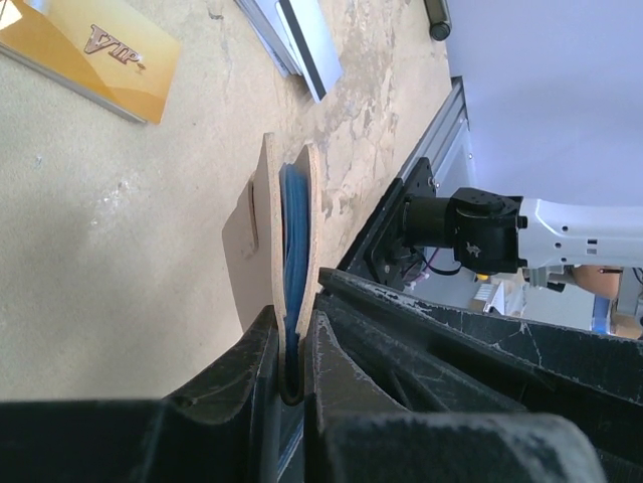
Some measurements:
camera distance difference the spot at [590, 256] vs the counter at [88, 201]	19.0 centimetres
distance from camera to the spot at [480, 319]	15.2 centimetres
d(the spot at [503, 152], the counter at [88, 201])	70.0 centimetres
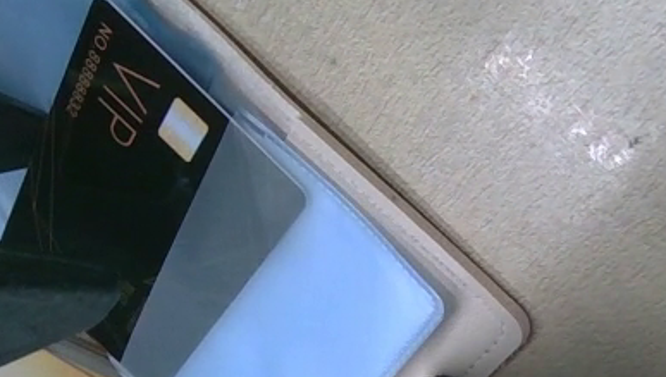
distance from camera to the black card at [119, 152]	16.6 centimetres
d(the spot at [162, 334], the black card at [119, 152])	4.5 centimetres
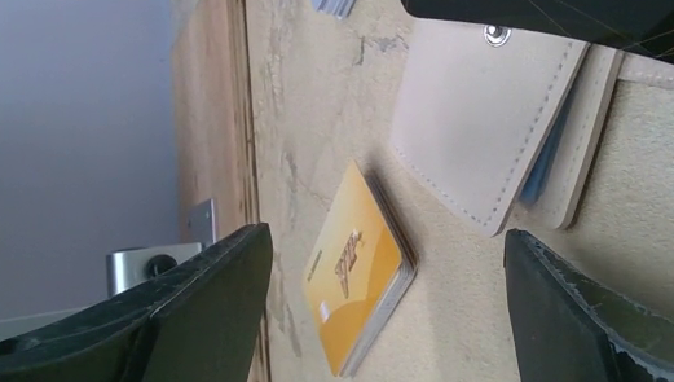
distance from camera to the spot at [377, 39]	23.6 centimetres
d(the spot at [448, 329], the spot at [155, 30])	60.2 centimetres
